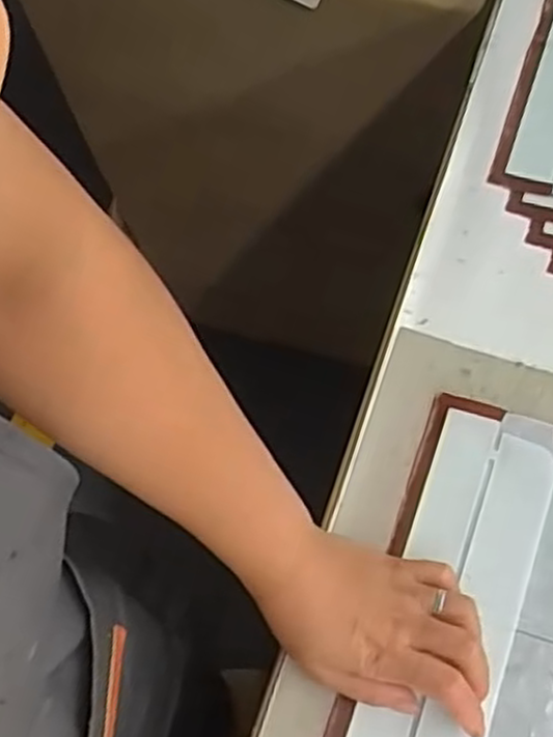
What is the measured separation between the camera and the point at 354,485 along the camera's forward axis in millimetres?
463

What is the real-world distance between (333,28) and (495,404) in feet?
1.24

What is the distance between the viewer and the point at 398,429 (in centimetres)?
47.5

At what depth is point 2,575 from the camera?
0.609ft

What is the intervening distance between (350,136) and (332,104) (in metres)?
0.04

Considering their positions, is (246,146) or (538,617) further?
(246,146)

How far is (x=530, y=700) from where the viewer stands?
0.40m

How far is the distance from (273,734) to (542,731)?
142 millimetres

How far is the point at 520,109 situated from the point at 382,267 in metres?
0.41

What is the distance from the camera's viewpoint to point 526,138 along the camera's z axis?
20.98 inches

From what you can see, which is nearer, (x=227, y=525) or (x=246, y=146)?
(x=227, y=525)

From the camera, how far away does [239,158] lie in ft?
2.88

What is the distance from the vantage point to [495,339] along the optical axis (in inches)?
19.43

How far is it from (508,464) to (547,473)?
22 mm

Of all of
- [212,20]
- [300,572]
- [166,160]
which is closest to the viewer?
[300,572]

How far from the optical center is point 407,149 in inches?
30.69

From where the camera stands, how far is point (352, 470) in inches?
18.45

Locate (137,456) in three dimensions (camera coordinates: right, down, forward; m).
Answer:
(-0.060, 0.039, 0.343)

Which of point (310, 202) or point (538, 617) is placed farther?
point (310, 202)

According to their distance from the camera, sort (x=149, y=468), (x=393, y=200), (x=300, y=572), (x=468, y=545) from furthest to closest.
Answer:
1. (x=393, y=200)
2. (x=468, y=545)
3. (x=300, y=572)
4. (x=149, y=468)

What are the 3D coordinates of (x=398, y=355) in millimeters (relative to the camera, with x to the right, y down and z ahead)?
(77, -8, 494)

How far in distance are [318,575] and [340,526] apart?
0.07 m

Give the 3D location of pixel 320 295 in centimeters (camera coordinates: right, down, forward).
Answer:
(5.6, -9.1, 101.9)
